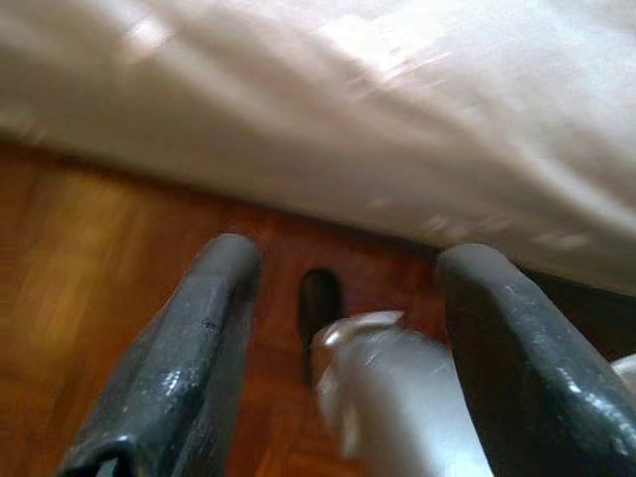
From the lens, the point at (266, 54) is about 241mm away.
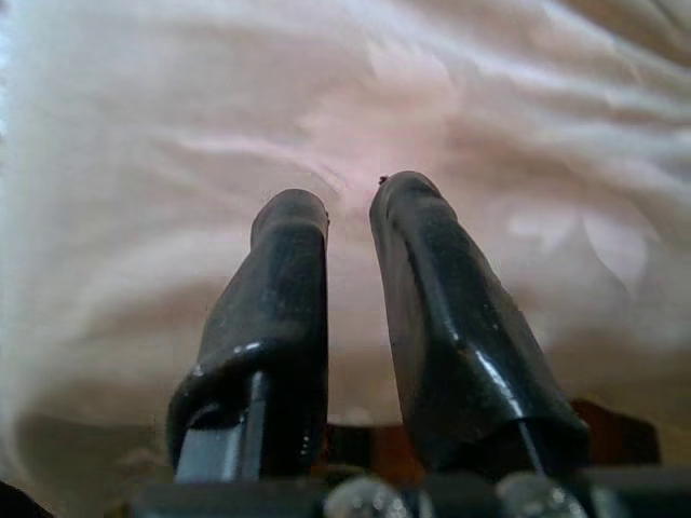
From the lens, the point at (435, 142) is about 164mm away.
